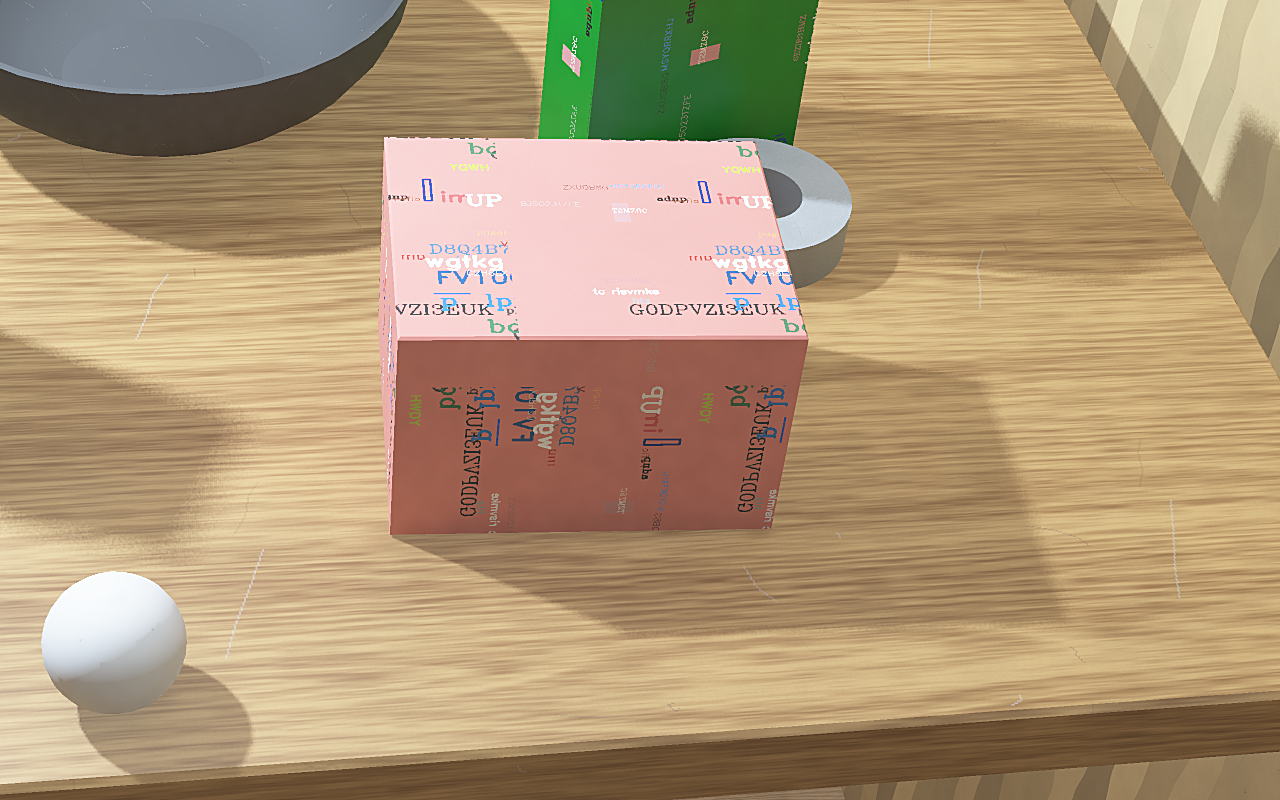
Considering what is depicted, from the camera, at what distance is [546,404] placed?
67.5cm

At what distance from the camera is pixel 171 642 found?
626 millimetres

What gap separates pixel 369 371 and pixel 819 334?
16.0 centimetres

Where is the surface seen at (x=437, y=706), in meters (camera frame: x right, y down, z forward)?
(-0.059, 0.089, 0.656)

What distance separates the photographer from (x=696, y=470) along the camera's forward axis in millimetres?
701

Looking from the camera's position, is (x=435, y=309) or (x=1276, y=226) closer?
(x=435, y=309)

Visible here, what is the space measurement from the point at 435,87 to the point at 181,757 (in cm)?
34.3

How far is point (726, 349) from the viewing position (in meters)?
0.669

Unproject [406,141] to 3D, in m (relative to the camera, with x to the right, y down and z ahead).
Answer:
(-0.075, -0.083, 0.722)

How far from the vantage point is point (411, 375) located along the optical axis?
2.167ft

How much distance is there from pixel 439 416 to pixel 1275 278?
1.263 feet

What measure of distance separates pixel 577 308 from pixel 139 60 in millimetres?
290

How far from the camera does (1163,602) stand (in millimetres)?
717

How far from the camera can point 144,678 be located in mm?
621

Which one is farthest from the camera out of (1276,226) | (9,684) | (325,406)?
(1276,226)

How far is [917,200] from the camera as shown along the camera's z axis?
2.838 ft

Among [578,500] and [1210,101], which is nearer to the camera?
[578,500]
